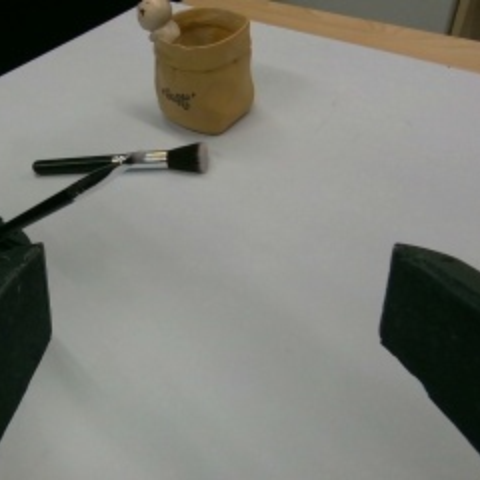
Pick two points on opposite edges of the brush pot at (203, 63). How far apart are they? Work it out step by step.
Physical span ~ 7.2 cm
Edges: (157, 73), (249, 68)
Apparent span = sqrt((249 - 157)**2 + (73 - 68)**2) = 92 px
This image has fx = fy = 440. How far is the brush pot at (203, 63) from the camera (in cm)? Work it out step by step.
Depth = focal length * physical span / apparent span = 440 * 7.2 / 92 = 34.4 cm
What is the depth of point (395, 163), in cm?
30.7
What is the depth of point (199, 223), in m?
0.30
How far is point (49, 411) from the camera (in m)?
0.23
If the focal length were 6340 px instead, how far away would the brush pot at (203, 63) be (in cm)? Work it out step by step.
Depth = focal length * physical span / apparent span = 6340 * 7.2 / 92 = 496.2 cm
